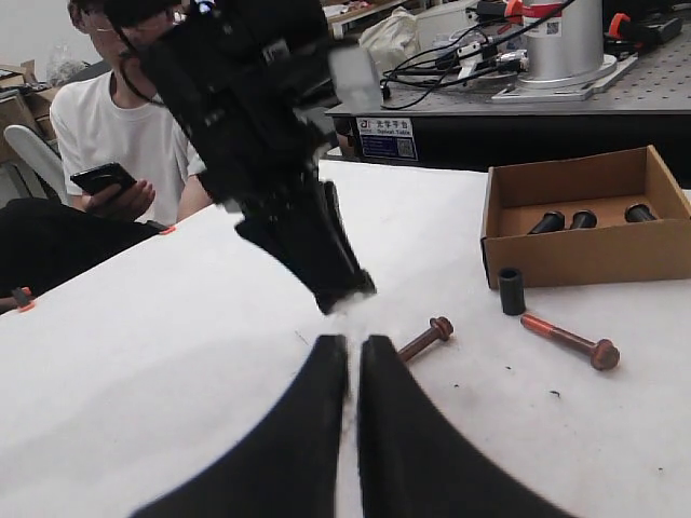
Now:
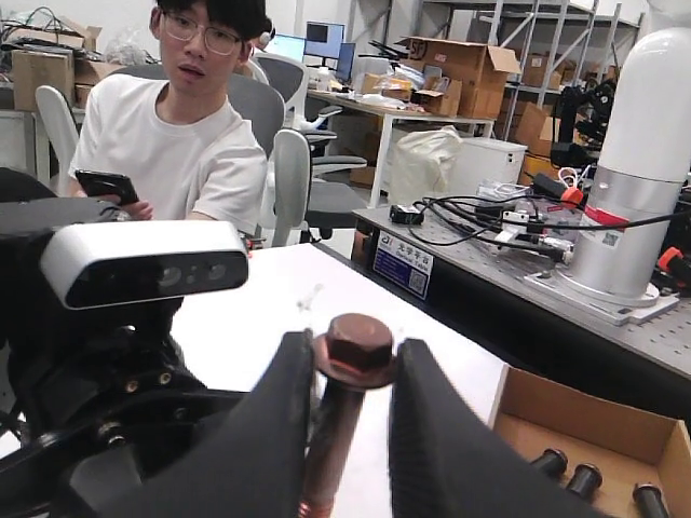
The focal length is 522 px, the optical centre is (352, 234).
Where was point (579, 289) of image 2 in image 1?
[543, 86]
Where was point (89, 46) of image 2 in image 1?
[30, 80]
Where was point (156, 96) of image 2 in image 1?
[108, 90]
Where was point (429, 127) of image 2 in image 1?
[380, 19]
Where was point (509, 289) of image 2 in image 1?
[481, 113]
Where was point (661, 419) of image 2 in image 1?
[633, 151]
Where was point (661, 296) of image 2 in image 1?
[619, 61]
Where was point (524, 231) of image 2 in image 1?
[480, 59]
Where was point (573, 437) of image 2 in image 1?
[569, 202]
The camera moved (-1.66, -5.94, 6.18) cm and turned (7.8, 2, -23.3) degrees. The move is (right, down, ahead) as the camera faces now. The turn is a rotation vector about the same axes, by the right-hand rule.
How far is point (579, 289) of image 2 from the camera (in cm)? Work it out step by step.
In image 1: (543, 86)
Lens distortion: small
Corrected for the turn = (543, 86) rotated by (-7.8, -2, 23.3) degrees = (547, 240)
Shift in y = 240 - 289 = -49 px
Pixels from centre = 240 - 234 = 6 px
Depth = (focal length * move down - pixels from centre * move ahead) / shift = (522 * (-5.94) - 6 * 6.18) / (-49) = (-3100.68 - 37.08) / (-49) = -3137.76 / (-49) = 64.0 cm
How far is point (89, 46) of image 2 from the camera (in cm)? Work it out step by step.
In image 1: (30, 80)
Lens distortion: small
Corrected for the turn = (30, 80) rotated by (-7.8, -2, 23.3) degrees = (92, 37)
Shift in y = 37 - 46 = -9 px, too small to triangulate
Depth: about 233.3 cm
